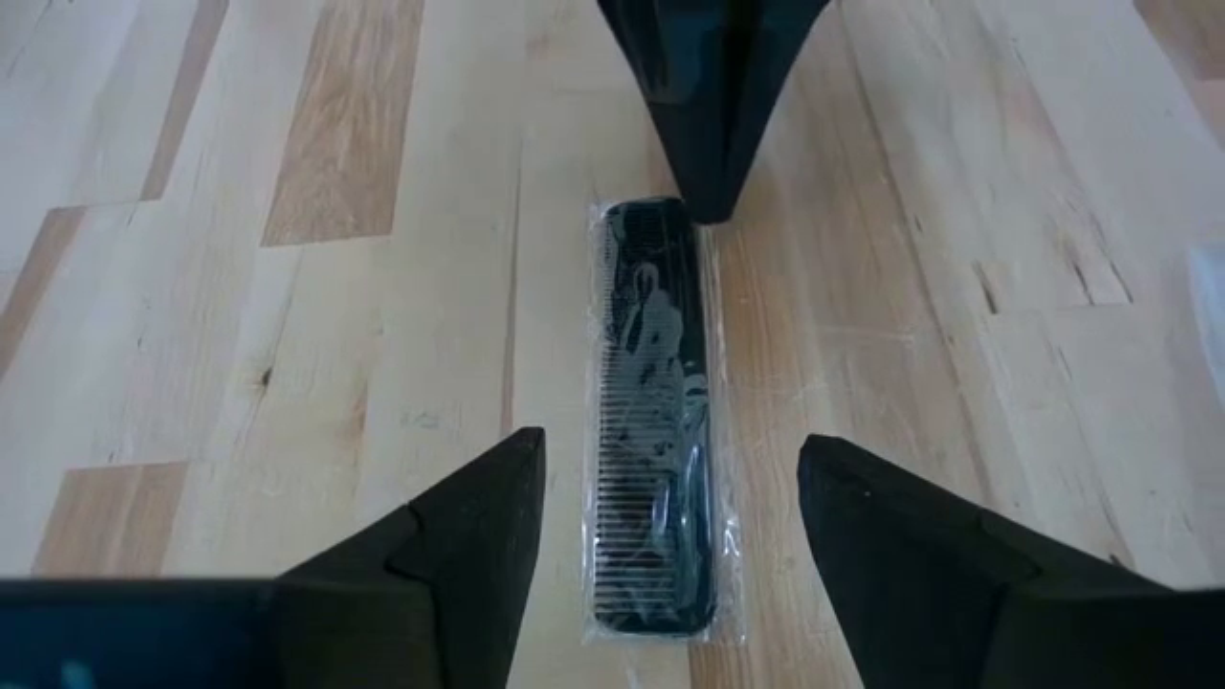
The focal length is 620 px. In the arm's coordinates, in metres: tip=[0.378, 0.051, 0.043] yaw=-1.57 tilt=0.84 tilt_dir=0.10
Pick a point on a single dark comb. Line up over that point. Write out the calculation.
Single dark comb: at (653, 414)
Spot straight below the gripper: (677, 518)
Gap right in the picture ≈ -0.006 m
Gap up in the picture ≈ 0.028 m
Picture right, in the arm's axes = (cos(yaw), sin(yaw)) = (cos(-1.57), sin(-1.57)) = (0.001, -1.000)
Picture up, in the arm's axes = (-sin(yaw), cos(yaw)) = (1.000, 0.001)
Move = gap right × picture right + gap up × picture up = -0.006 × (0.001, -1.000) + 0.028 × (1.000, 0.001) = (0.028, 0.006) m
Target = tip + move = (0.378, 0.051) + (0.028, 0.006) = (0.406, 0.057) m
Distance to move = √(0.028² + 0.006²) = 0.029 m
Lined up before the move (within 0.02 m)? 0.029 ≥ 0.02, so no
